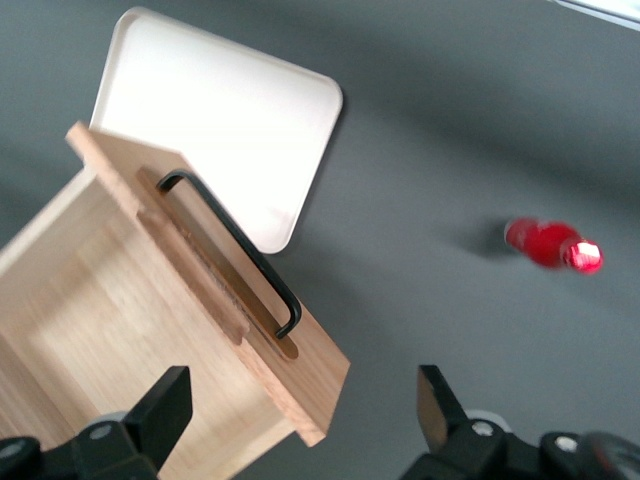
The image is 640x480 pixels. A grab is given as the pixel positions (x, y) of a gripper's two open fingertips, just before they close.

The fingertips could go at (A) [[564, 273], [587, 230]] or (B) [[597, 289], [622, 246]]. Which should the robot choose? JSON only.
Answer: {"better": "A", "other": "misses"}

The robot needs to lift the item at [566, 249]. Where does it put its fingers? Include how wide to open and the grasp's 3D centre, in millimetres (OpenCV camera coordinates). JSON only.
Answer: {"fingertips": [[542, 277], [593, 217]], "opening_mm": 72, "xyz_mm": [235, 7, 370]}

